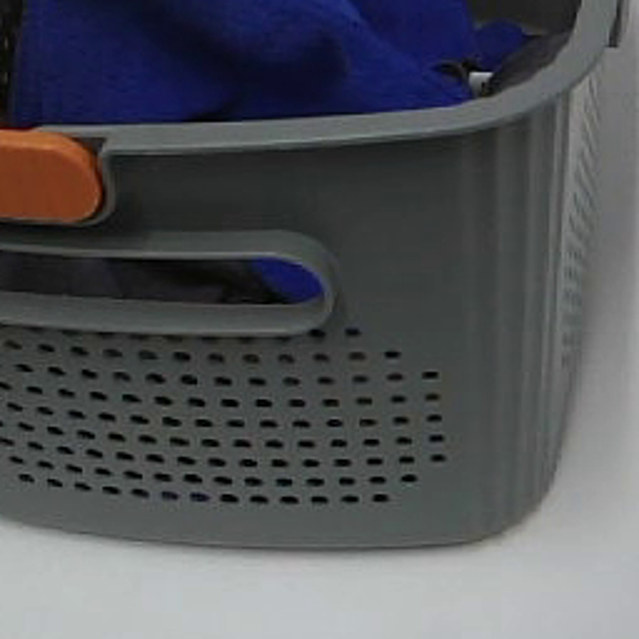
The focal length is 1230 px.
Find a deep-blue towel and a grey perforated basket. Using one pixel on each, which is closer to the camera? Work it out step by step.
Deep-blue towel: at (200, 21), depth ≈ 45.9 cm
Grey perforated basket: at (235, 408), depth ≈ 37.5 cm
Compare the depths: 37.5 < 45.9
Closer: grey perforated basket
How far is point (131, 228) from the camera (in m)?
0.32
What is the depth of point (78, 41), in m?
0.46
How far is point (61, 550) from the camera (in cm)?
45.1
